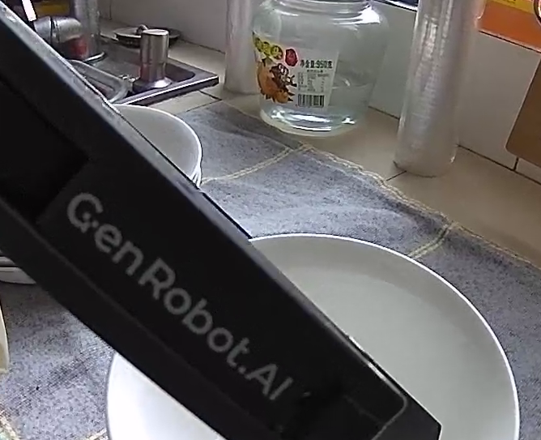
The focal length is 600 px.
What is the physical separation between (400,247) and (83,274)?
333 millimetres

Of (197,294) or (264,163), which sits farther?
(264,163)

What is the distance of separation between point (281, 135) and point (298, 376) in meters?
0.450

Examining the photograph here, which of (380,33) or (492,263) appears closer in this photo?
(492,263)

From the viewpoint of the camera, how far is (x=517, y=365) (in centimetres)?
29.1

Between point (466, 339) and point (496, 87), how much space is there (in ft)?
1.229

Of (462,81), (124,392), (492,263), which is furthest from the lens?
(462,81)

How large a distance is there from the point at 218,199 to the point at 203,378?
35.4 cm

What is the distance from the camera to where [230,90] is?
0.609 metres

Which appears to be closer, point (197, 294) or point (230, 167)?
point (197, 294)

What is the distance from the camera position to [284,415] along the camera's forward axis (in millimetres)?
70

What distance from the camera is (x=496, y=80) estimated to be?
0.475 meters

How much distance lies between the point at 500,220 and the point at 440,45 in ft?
0.446

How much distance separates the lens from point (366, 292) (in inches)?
7.11

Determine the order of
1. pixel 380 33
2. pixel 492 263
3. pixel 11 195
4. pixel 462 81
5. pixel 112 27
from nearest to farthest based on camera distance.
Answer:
pixel 11 195
pixel 492 263
pixel 462 81
pixel 380 33
pixel 112 27

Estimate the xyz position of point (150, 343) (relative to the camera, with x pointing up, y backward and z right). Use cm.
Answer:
(-1.3, -6.5, -1.3)

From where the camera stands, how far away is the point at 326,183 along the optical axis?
1.444ft

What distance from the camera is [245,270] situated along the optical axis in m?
0.065

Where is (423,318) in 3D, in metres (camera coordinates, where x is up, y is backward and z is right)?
(-0.028, -0.172, 0.045)

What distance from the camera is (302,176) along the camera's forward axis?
45.2 cm

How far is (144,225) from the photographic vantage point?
0.204ft

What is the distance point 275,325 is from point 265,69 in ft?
1.531

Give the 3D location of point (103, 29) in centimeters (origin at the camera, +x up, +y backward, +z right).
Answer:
(28.2, -82.7, -24.3)
